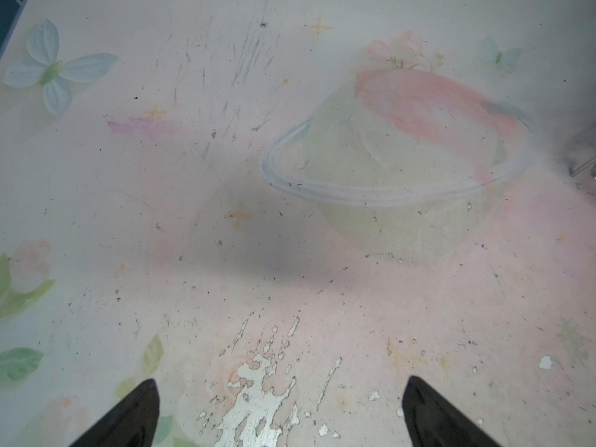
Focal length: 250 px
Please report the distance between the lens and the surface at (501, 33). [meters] 0.308 m
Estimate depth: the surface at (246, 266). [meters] 0.220 m
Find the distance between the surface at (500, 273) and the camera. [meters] 0.237 m
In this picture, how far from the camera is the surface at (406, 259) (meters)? 0.233 m
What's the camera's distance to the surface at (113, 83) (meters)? 0.261 m
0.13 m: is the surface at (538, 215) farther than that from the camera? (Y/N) Y
